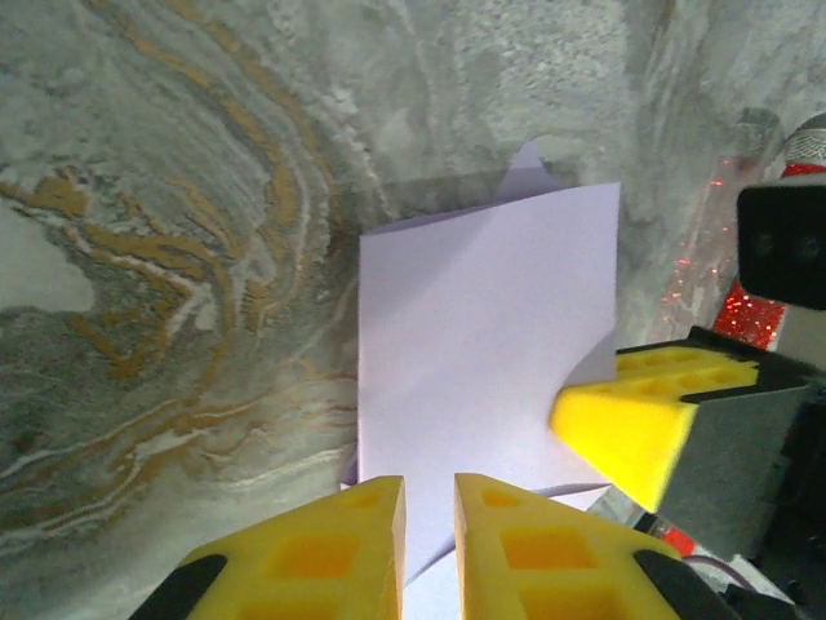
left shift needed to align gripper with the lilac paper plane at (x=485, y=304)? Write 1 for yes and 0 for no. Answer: 0
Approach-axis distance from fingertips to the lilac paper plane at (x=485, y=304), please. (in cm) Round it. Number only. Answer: 5
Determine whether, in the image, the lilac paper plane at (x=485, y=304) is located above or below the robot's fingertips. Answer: above
